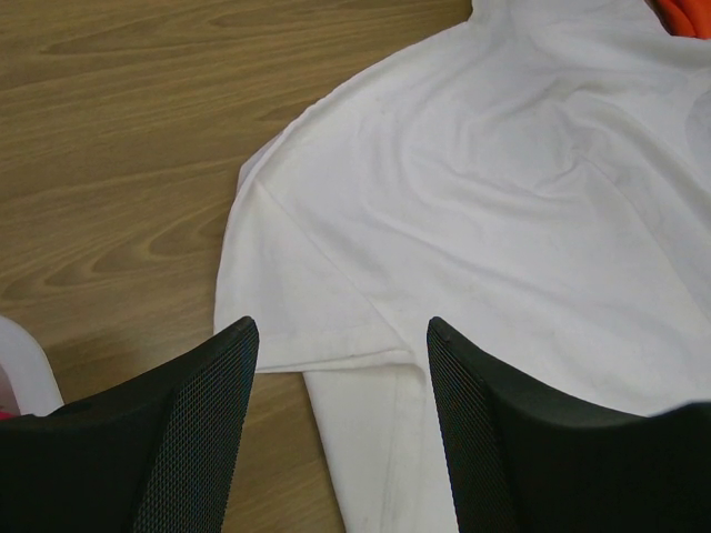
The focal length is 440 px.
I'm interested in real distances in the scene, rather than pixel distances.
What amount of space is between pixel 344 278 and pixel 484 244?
11.9cm

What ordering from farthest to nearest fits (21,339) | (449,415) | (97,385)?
(97,385) > (21,339) > (449,415)

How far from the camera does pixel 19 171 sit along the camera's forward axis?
283 mm

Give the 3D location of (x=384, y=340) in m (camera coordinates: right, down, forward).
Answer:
(0.019, 0.048, 0.307)

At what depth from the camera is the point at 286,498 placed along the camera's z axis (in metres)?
0.267

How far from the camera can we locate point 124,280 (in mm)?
280

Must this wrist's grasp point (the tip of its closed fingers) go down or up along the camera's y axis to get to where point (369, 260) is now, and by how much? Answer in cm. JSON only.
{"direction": "up", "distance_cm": 2.7}

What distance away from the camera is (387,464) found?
0.931ft

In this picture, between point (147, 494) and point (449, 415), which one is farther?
point (449, 415)

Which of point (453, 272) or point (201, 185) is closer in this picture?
point (201, 185)

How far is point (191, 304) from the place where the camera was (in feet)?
0.937

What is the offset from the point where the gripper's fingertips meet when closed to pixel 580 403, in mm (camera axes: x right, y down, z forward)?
(46, 5, -72)

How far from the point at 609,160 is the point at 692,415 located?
441mm

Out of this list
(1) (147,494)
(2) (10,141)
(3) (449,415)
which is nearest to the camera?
(1) (147,494)

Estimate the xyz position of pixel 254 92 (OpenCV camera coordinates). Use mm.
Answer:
(-81, -141, 340)

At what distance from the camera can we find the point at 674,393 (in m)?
0.352

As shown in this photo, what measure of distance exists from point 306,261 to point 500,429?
245 millimetres

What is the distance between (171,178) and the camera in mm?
306

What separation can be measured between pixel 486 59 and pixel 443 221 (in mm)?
177

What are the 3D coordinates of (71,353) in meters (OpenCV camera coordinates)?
(-0.174, 0.050, 0.262)

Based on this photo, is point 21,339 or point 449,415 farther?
point 21,339

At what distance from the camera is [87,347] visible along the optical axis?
265mm

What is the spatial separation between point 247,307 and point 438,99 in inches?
9.45

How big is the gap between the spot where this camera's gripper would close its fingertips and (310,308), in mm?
154

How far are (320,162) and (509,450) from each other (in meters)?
0.291

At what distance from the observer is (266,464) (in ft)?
0.886

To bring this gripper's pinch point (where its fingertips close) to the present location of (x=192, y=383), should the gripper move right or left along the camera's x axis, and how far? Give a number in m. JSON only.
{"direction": "left", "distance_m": 0.029}
